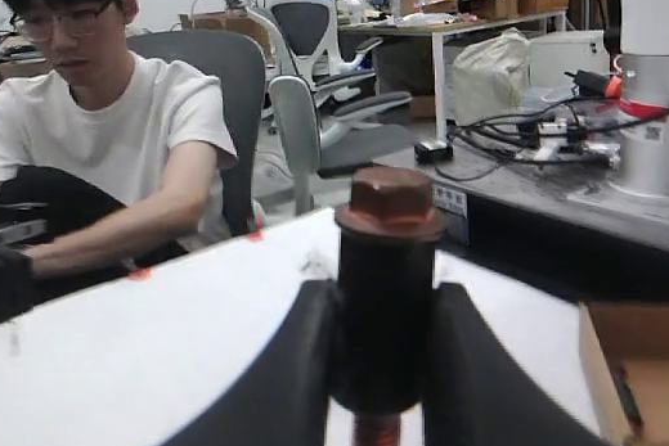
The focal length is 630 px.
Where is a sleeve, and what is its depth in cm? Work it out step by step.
Pixel: (8, 154)
Endpoints: (4, 180), (10, 88)
Apparent size = sqrt((10 - 4)^2 + (180 - 88)^2) = 92 px
Real size ≈ 14.2 cm
Depth = focal length * real size / apparent size = 630 * 14.2 / 92 = 97.2 cm
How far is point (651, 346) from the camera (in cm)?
48.8
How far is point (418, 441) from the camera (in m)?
0.436
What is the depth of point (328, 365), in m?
0.091
